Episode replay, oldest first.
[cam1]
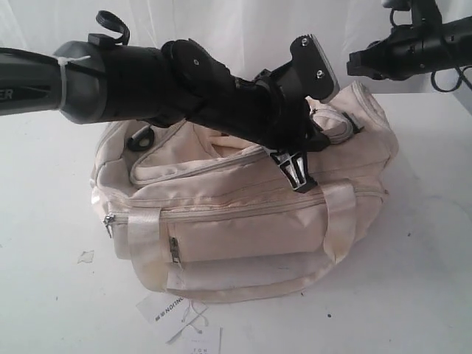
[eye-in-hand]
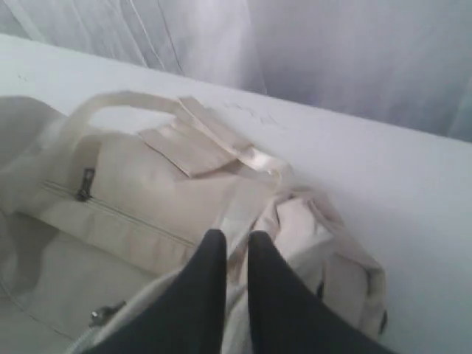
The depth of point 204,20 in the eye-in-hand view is 0.491 m.
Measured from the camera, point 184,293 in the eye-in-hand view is 0.080 m away.
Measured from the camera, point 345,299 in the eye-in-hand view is 0.239 m away.
